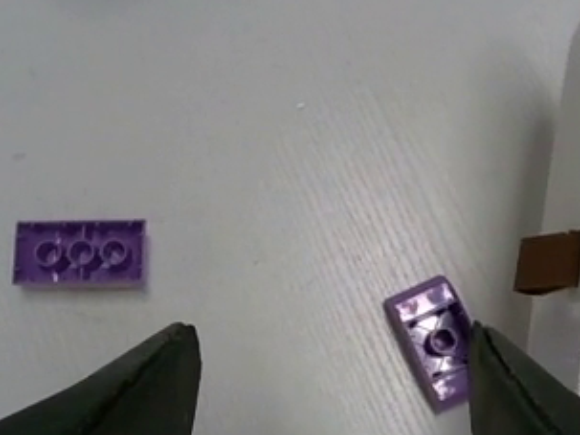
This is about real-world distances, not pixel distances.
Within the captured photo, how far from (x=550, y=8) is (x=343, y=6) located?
0.12 meters

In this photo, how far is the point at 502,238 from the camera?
389 mm

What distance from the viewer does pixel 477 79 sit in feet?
1.35

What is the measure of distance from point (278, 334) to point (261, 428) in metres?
0.05

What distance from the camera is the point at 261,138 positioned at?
41.0cm

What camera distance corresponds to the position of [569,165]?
28.7 cm

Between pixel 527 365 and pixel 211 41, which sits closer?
pixel 527 365

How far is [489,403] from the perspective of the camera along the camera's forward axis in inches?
5.00

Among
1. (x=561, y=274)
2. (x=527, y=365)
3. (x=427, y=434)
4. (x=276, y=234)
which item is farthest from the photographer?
(x=276, y=234)

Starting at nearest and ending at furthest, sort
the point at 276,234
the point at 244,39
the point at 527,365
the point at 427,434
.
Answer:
the point at 527,365
the point at 427,434
the point at 276,234
the point at 244,39

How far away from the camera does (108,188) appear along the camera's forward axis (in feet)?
1.34

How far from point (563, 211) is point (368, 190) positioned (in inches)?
5.32

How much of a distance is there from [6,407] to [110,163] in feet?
0.44

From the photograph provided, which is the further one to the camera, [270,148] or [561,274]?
[270,148]

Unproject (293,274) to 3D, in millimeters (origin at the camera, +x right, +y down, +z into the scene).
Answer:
(3, 30, 390)

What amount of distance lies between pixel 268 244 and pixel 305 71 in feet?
0.33

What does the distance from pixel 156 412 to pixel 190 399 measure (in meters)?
0.03

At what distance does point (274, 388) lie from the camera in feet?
1.23

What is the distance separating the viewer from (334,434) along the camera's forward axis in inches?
14.49

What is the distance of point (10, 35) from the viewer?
43.3 centimetres

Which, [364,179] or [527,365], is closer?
[527,365]

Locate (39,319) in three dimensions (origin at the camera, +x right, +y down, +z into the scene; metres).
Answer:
(-0.126, 0.052, 0.391)

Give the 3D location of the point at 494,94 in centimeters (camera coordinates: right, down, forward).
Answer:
(11.4, -6.8, 41.0)
